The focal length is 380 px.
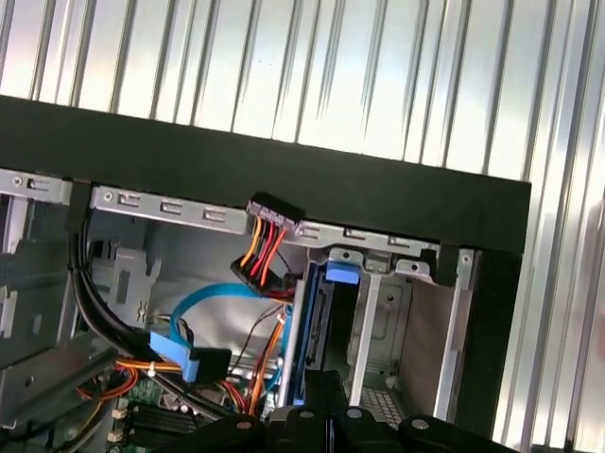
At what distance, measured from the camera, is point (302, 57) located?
1.179 feet

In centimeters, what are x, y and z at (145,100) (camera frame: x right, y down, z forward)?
(-15.4, -12.8, 36.3)

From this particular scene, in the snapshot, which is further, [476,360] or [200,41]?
[200,41]

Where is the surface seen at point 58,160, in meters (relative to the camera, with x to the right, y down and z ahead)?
(-0.122, -0.035, 0.184)

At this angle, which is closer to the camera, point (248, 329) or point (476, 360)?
point (476, 360)

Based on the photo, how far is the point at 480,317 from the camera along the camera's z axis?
0.179 meters

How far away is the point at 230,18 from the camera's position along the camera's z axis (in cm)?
36.1

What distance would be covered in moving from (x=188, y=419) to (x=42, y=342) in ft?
0.514

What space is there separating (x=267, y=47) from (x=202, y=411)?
12.79 inches

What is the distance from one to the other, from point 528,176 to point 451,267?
9.18 inches

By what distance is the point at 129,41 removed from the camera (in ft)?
1.193

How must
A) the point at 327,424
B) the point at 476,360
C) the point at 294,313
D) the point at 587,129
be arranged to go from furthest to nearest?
the point at 587,129
the point at 294,313
the point at 476,360
the point at 327,424

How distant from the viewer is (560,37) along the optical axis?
14.08 inches

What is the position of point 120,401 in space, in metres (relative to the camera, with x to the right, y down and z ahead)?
(-0.165, 0.155, 0.335)

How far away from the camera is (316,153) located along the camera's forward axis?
0.180 m

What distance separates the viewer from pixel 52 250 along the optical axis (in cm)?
22.0

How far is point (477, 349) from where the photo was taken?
17.8 cm

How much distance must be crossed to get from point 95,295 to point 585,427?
17.25 inches

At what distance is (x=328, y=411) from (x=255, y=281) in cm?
8.9

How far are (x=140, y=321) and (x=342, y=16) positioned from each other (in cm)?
33.2

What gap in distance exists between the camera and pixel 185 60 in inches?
14.27

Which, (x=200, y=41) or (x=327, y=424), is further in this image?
(x=200, y=41)

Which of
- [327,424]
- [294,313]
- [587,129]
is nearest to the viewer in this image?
[327,424]
